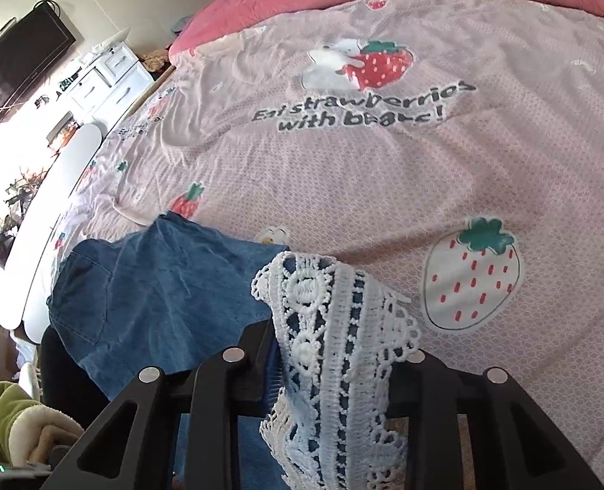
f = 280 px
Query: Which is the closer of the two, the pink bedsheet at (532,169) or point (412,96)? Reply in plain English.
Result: The pink bedsheet at (532,169) is closer.
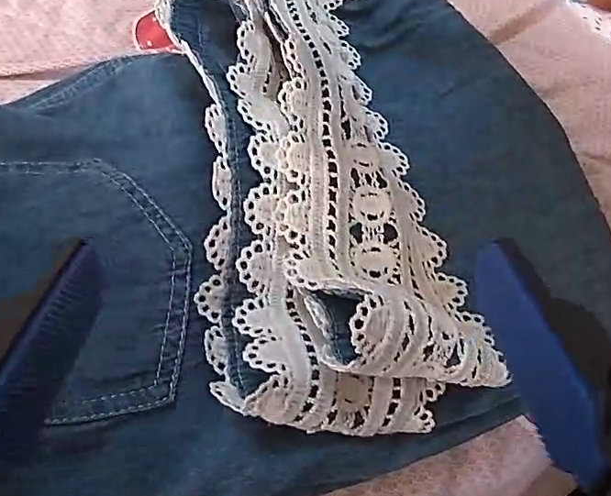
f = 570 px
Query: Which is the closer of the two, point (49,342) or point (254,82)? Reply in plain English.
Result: Point (49,342) is closer.
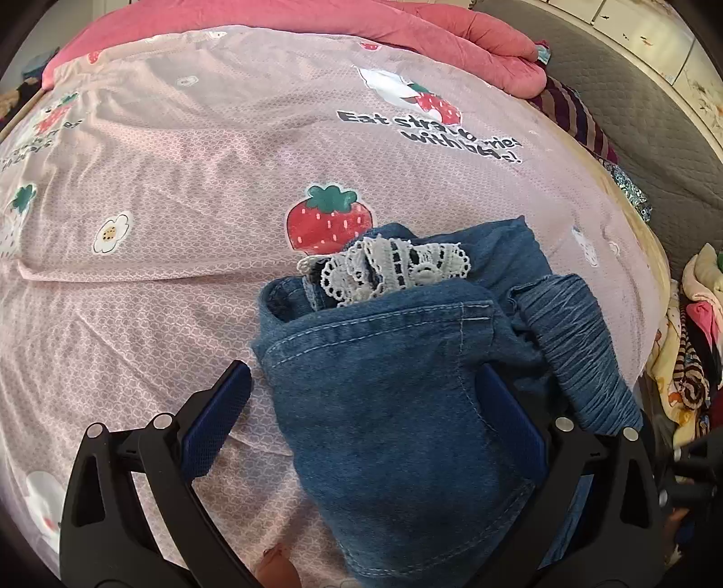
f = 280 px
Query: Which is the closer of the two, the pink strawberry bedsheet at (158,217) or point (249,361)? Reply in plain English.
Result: Point (249,361) is closer.
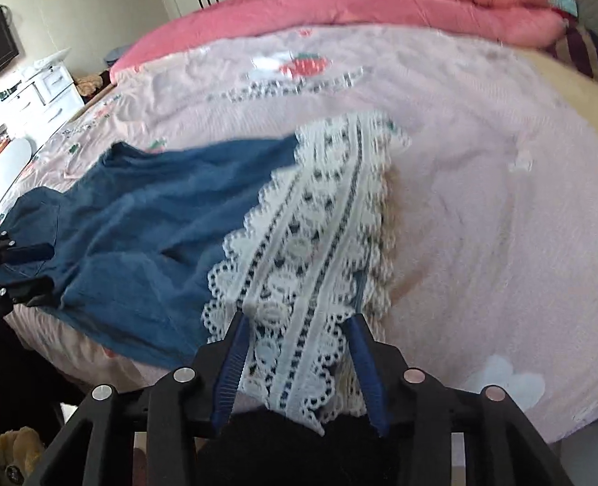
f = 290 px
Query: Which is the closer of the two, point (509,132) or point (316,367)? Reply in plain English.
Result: Point (316,367) is closer.
